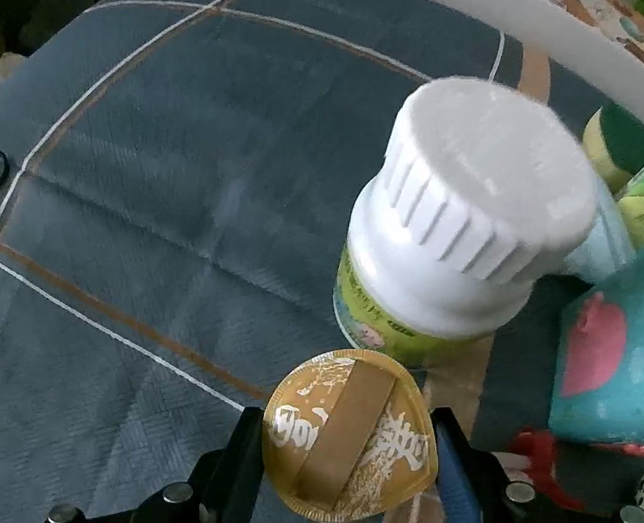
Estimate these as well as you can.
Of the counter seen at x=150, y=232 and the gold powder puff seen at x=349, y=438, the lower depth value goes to the gold powder puff.
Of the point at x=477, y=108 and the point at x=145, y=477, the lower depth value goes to the point at x=477, y=108.
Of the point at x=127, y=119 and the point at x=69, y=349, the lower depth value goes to the point at x=69, y=349.
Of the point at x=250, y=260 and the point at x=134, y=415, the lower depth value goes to the point at x=134, y=415.
